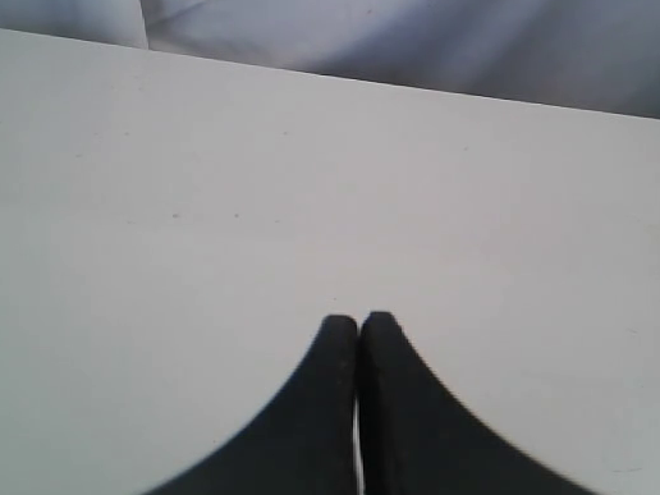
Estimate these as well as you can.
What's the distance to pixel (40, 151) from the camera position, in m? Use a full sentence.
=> Seen from the camera, pixel (40, 151) lies at a depth of 0.511 meters.
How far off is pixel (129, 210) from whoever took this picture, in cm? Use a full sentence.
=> The distance from the camera to pixel (129, 210) is 45.4 centimeters.
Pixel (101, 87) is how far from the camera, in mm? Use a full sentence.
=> From the viewpoint of this photo, pixel (101, 87) is 611 millimeters away.
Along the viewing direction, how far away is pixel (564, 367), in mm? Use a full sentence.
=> From the viewpoint of this photo, pixel (564, 367) is 362 millimeters away.
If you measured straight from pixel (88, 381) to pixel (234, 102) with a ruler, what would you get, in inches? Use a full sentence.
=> Measured point to point, pixel (88, 381) and pixel (234, 102) are 13.5 inches apart.
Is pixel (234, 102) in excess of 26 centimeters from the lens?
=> yep
